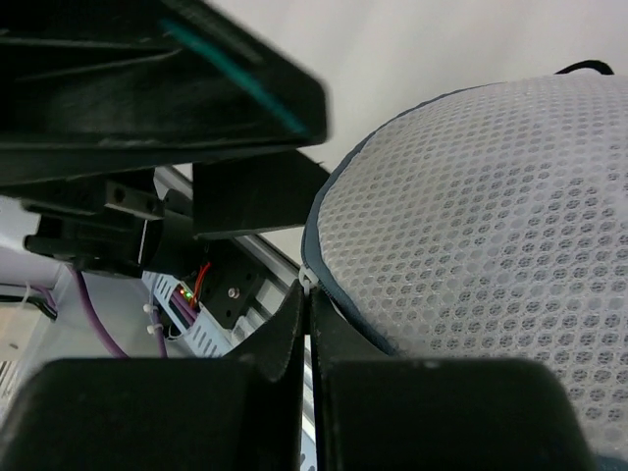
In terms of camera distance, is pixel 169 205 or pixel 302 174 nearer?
pixel 302 174

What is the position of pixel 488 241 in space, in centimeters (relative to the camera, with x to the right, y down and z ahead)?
(4.7, 0.1, 10.3)

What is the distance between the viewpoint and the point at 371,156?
5.82 inches

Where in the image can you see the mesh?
(491, 276)

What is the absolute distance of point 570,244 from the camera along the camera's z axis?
9.4 centimetres

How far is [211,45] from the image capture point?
0.248ft

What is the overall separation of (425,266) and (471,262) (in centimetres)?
1.2

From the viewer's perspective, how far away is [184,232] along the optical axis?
1.210 ft

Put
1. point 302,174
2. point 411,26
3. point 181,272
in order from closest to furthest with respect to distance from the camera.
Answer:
point 302,174
point 411,26
point 181,272

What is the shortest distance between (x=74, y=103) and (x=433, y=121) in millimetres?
116

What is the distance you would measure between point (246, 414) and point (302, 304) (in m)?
0.084

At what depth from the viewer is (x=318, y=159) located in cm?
34.8

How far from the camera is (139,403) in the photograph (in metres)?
0.032

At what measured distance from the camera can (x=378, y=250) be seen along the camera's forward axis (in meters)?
0.118

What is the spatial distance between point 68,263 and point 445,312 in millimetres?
305

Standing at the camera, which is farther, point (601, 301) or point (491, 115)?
point (491, 115)

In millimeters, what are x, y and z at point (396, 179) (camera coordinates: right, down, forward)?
(29, -20, 133)

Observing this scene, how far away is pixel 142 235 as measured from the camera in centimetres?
33.1
